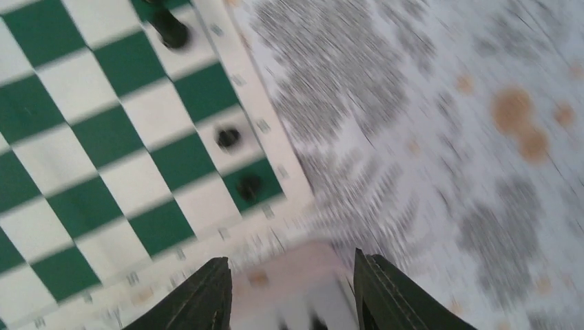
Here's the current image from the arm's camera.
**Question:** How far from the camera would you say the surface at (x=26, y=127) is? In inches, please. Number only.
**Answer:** 7.6

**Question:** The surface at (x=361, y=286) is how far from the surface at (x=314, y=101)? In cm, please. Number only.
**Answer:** 15.7

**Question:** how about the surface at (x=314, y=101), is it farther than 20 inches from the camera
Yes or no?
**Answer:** No.

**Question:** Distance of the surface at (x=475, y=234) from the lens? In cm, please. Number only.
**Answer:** 26.6

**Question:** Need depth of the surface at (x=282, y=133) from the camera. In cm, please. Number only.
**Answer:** 22.1

